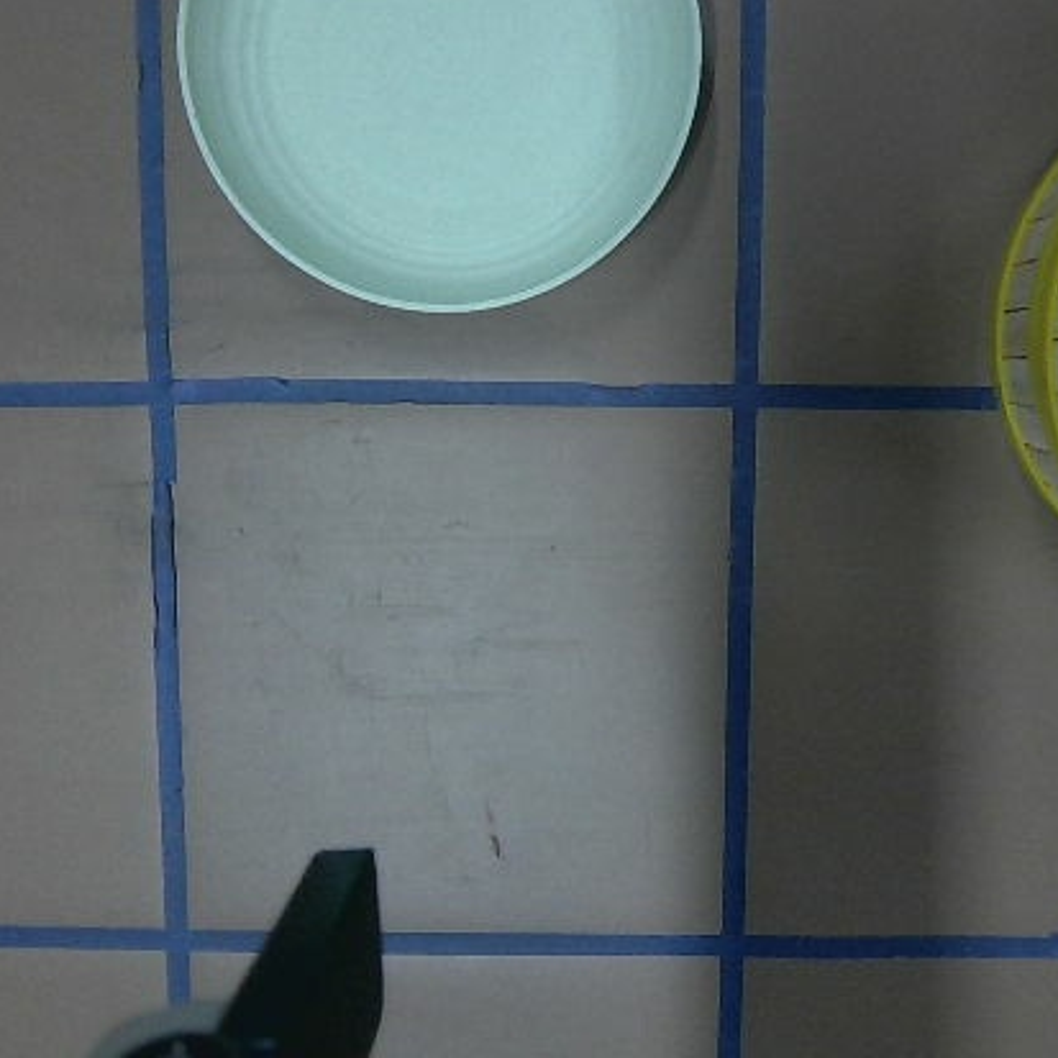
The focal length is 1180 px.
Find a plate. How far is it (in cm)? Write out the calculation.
Pixel: (441, 21)
Edge pixels: (180, 70), (700, 70)
Apparent size = 700 − 180 = 520 px
Real size ≈ 20.1 cm
Distance from the camera = focal length × real size ÷ apparent size = 1180 × 20.1 ÷ 520 = 45.6 cm
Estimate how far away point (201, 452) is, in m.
0.495
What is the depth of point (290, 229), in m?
0.470
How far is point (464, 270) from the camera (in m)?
0.480
